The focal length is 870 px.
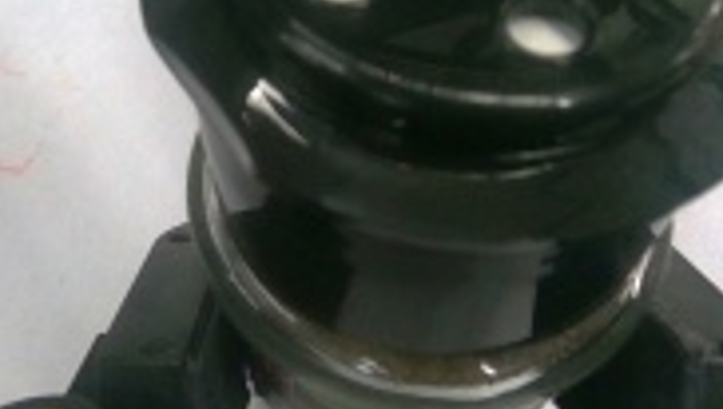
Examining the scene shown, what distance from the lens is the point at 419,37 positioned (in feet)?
0.14

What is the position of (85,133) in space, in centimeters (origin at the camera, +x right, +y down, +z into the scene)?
(-5.6, -1.4, 17.3)

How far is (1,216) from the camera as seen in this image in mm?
162

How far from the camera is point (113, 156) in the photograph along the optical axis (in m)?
0.17

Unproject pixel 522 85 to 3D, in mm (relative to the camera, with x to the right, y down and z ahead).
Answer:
(7, -5, 40)

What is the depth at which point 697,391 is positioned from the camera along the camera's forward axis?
70 mm

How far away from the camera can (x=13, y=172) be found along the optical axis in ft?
0.55

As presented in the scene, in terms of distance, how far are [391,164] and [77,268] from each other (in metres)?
0.13

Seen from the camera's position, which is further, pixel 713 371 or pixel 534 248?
pixel 713 371

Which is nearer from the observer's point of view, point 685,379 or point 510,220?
point 510,220

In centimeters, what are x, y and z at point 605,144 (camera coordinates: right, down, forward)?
(1.2, -0.3, 4.2)

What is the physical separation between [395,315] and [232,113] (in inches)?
0.66

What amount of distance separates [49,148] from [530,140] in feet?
0.48

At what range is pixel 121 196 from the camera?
16.6cm

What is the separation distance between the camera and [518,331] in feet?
0.18

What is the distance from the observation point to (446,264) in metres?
0.04

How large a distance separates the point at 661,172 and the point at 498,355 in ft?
0.07

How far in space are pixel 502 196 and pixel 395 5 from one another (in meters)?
0.01

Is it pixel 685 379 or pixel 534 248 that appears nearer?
pixel 534 248

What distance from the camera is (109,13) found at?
0.19 metres
